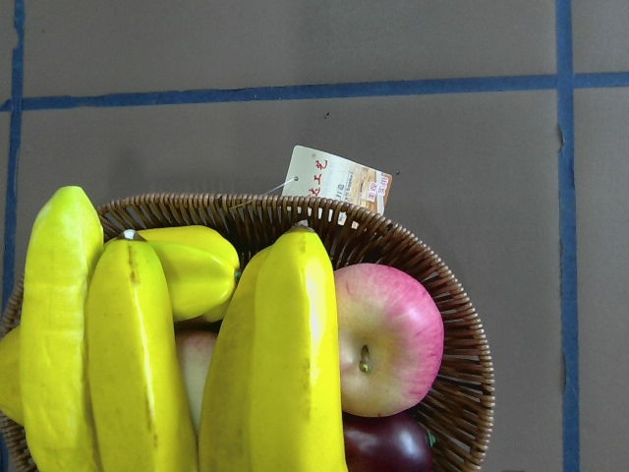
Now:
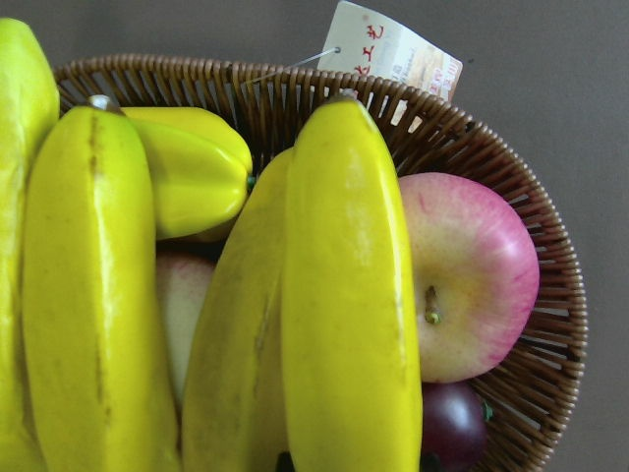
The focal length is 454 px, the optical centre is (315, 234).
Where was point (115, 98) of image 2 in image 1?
[142, 223]
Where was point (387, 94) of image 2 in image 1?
[331, 208]
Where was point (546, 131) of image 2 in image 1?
[459, 219]
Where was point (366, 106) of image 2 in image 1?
[317, 217]
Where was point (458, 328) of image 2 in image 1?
[383, 373]
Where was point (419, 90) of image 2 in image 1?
[352, 205]
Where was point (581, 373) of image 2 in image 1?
[493, 404]
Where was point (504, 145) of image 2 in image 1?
[415, 238]
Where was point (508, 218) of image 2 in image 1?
[409, 292]
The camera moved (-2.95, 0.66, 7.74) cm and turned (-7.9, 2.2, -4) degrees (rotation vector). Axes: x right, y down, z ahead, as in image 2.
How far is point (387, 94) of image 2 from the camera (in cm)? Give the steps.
Same point in image 1: (331, 208)
Lens distortion: small
Without the rotation = (331, 208) rotated by (7.9, -2.2, 4) degrees = (318, 145)
Disparity in x = 318 − 387 = -69 px
Pixels from centre = 318 − 315 = 3 px
Depth = (focal length × move right − pixels from centre × move ahead) ÷ disparity = (454 × (-2.95) − 3 × 7.74) ÷ (-69) = (-1339.3 − 23.22) ÷ (-69) = -1362.52 ÷ (-69) = 19.7 cm
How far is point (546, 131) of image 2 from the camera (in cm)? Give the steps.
Same point in image 1: (459, 219)
Lens distortion: small
Without the rotation = (459, 219) rotated by (7.9, -2.2, 4) degrees = (445, 166)
Disparity in x = 445 − 546 = -101 px
Pixels from centre = 445 − 315 = 130 px
Depth = (focal length × move right − pixels from centre × move ahead) ÷ disparity = (454 × (-2.95) − 130 × 7.74) ÷ (-101) = (-1339.3 − 1006.2) ÷ (-101) = -2345.5 ÷ (-101) = 23.2 cm
